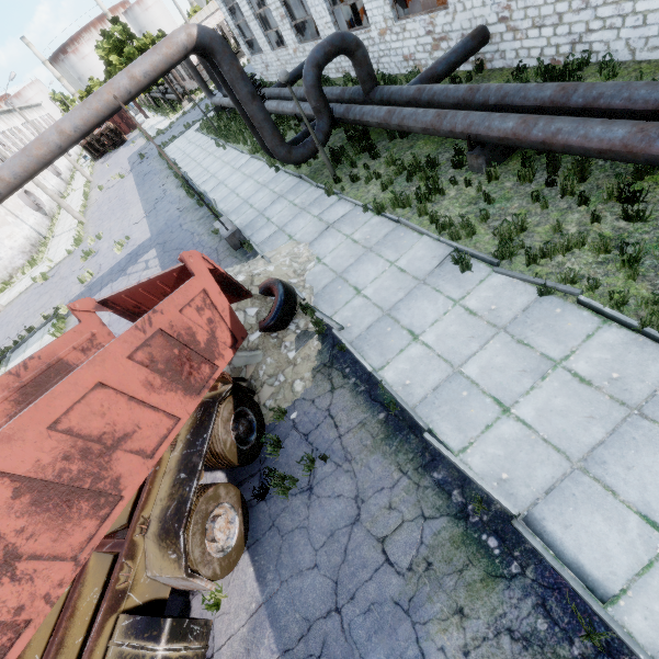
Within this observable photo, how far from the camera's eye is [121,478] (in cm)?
393

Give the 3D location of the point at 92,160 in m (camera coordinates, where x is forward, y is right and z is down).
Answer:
(51.02, -34.67, -24.75)

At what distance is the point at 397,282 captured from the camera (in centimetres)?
760

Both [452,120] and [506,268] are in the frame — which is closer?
[506,268]

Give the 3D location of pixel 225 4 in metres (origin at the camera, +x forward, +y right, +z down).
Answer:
(24.14, -7.25, -22.64)

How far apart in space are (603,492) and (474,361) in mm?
2285

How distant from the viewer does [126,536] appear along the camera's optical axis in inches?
185

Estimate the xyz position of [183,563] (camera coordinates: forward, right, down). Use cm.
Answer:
(453, -186, 299)

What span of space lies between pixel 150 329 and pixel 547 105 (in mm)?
8515

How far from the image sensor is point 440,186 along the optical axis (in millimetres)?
8889

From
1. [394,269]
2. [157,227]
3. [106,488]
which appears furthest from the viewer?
[157,227]

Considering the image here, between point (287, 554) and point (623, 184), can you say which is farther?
point (623, 184)

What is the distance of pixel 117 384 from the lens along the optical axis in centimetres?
415

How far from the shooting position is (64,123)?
28.1ft

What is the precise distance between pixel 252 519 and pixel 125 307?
499 cm

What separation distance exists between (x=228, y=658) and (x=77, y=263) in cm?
2289

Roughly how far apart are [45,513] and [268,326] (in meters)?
5.12

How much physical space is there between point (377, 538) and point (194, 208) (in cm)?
1654

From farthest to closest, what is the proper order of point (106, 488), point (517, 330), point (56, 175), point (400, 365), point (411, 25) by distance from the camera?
point (56, 175)
point (411, 25)
point (400, 365)
point (517, 330)
point (106, 488)

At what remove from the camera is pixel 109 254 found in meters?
19.0

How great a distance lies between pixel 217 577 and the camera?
16.4 ft

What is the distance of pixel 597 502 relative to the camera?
4.03 metres

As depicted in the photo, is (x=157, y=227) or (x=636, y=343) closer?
(x=636, y=343)
